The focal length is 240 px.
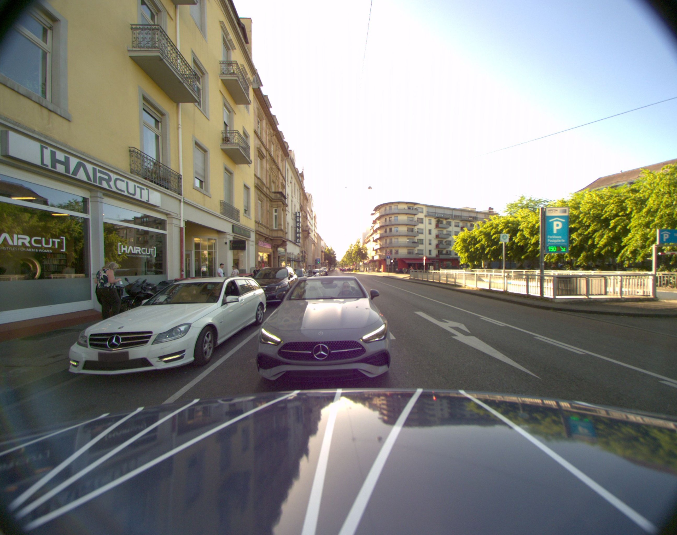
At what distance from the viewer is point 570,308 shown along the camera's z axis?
880cm

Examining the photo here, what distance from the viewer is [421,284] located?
71.8 ft

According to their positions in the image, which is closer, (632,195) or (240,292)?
(240,292)

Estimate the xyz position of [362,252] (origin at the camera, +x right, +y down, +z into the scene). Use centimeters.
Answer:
(767, -598, 7999)

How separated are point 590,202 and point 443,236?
47.3m

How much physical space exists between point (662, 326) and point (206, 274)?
775 inches

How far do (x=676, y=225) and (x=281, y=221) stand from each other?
26623mm

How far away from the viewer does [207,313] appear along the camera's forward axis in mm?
4374

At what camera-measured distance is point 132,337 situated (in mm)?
3387

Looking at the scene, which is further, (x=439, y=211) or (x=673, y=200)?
(x=439, y=211)

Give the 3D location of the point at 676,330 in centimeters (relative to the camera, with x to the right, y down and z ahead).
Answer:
(880, 156, 621)

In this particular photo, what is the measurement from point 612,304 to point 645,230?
10.8 meters

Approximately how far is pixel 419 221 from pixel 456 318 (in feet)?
197

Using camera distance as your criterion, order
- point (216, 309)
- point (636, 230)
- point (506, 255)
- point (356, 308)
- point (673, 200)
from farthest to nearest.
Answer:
point (506, 255) > point (636, 230) > point (673, 200) > point (216, 309) > point (356, 308)

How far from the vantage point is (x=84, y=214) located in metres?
6.49

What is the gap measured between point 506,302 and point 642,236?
11.4 m

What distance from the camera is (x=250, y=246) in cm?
1818

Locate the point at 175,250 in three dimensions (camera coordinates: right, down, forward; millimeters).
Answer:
(-6816, -805, 9834)

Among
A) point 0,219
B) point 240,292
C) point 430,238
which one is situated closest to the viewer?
point 240,292

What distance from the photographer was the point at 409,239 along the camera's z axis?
5283cm

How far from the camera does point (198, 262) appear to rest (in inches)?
614

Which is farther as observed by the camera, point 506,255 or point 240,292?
point 506,255

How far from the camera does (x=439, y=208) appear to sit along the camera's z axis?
6587 cm
